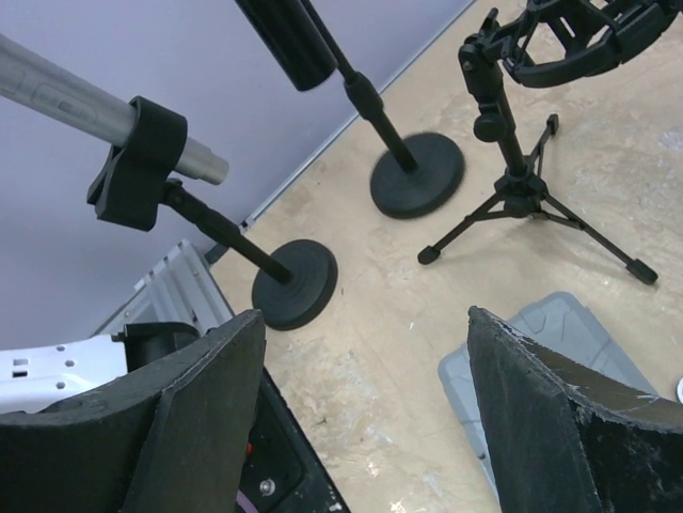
Estimate depth: pixel x=531, y=400.
3.6 in
i need the depth for pixel x=681, y=175
14.5 in
Can you tell me whether pixel x=59, y=239 or pixel x=526, y=344 is closer to the camera?
Pixel x=526, y=344
Guess how far pixel x=388, y=359 is from the lens.
16.8 in
